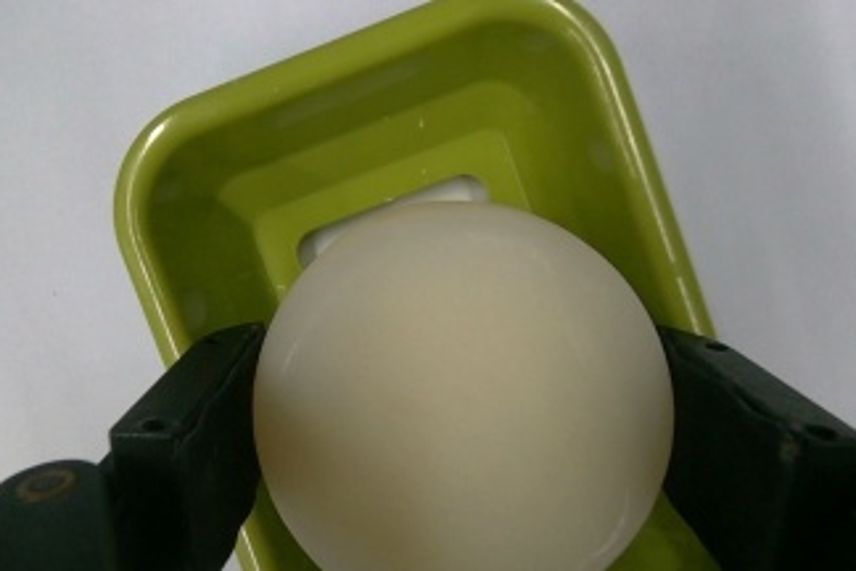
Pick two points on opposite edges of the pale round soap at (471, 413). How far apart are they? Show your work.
Actual size ≈ 5.9 cm
Edges: (254, 413), (672, 413)
Apparent size = 672 − 254 = 418 px
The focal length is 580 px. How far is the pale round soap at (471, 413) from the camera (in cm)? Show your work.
Depth = focal length × actual size ÷ apparent size = 580 × 5.9 ÷ 418 = 8.2 cm
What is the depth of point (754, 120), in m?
0.128
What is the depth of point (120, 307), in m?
0.138
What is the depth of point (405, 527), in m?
0.077
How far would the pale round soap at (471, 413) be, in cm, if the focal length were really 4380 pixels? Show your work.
Depth = focal length × actual size ÷ apparent size = 4380 × 5.9 ÷ 418 = 61.8 cm
